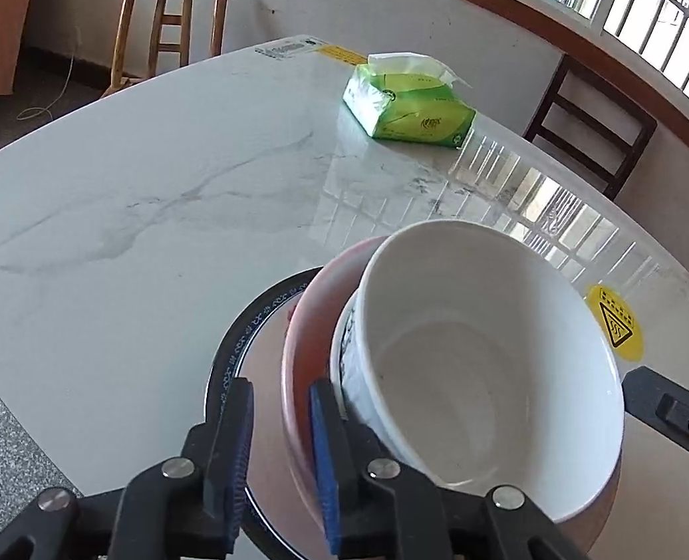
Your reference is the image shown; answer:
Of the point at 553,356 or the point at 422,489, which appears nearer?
the point at 422,489

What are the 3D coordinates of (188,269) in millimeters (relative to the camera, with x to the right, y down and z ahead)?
(-101, -7, 251)

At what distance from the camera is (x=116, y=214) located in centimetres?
26.2

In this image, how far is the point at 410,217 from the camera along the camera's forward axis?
1.166 ft

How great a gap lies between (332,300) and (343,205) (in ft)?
0.695

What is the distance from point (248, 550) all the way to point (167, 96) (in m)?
0.432

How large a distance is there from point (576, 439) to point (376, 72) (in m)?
0.403

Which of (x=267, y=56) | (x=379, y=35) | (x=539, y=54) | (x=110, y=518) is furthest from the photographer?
(x=379, y=35)

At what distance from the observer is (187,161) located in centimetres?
32.1

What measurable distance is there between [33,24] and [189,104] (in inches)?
86.14

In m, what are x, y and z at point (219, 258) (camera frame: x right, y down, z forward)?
(-0.084, -0.015, 0.264)

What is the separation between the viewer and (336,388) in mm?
112

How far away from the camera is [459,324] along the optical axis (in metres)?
0.173

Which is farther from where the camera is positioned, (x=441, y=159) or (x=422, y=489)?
(x=441, y=159)

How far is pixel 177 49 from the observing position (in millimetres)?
1103

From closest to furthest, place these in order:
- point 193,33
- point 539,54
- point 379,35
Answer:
point 539,54 < point 379,35 < point 193,33

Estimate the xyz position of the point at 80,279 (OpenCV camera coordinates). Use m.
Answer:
(-0.166, -0.001, 0.219)

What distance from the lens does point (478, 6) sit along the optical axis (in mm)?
887

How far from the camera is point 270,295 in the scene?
0.220 meters

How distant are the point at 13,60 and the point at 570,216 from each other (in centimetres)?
210.0

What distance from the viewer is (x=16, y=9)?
1032 mm

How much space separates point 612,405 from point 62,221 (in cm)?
34.3

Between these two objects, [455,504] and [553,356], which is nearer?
[455,504]
